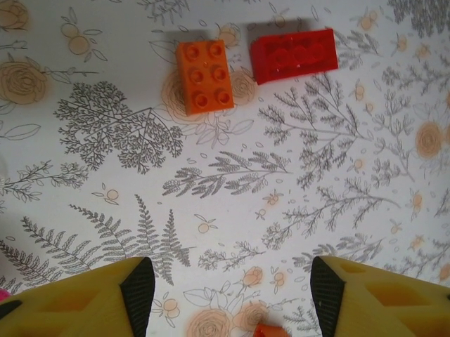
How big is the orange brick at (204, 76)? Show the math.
Physical size ~ 4.7 cm
Edge pixels: (198, 41), (210, 111)
Size in the image = sqrt((210 - 198)**2 + (111 - 41)**2) = 71 px
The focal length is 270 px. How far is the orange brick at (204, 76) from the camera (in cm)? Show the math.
Distance = focal length * physical size / size in the image = 270 * 4.7 / 71 = 17.9 cm
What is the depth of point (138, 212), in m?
0.202
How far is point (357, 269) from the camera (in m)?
0.078
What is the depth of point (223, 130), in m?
0.216
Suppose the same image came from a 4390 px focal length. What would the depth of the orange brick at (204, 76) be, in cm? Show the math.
Distance = focal length * physical size / size in the image = 4390 * 4.7 / 71 = 290.6 cm
